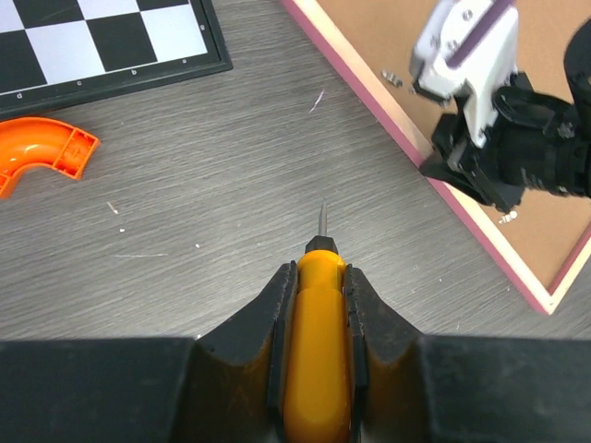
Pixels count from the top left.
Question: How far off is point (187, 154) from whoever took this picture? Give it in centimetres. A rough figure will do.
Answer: About 32 cm from the camera.

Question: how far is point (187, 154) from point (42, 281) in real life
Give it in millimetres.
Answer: approx 137 mm

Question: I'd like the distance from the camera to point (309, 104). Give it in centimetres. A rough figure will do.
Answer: It's 35 cm away.

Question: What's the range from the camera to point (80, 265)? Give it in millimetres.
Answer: I'd say 301 mm.

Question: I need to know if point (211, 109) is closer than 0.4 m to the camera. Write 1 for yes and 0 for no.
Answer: 1

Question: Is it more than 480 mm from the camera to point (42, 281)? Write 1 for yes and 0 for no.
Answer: 0

